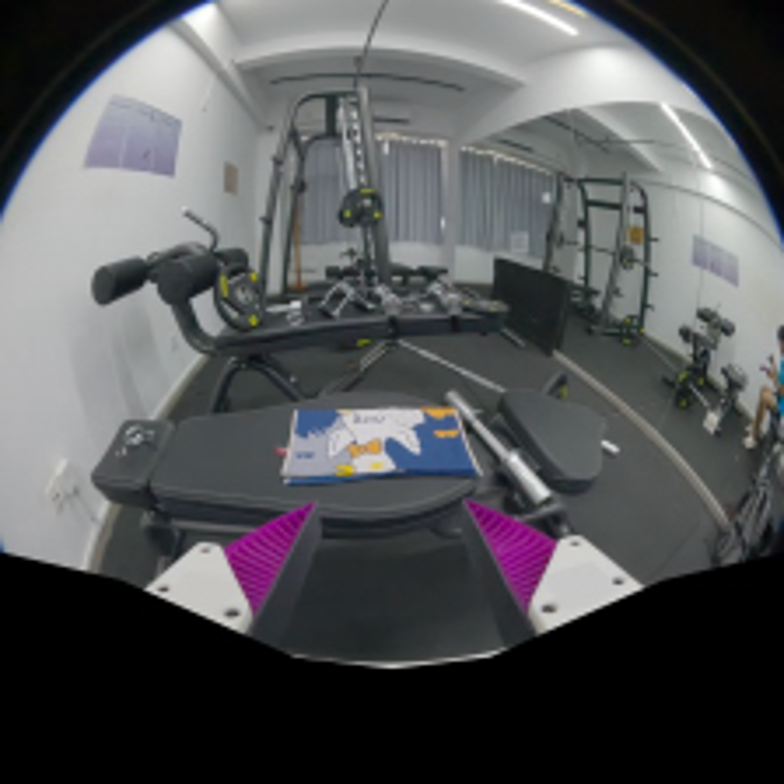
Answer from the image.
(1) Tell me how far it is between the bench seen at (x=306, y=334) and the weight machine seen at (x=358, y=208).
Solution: 1.520 m
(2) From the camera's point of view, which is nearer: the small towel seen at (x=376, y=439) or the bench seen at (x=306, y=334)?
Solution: The small towel
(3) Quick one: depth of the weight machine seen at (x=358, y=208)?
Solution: 1.995 m
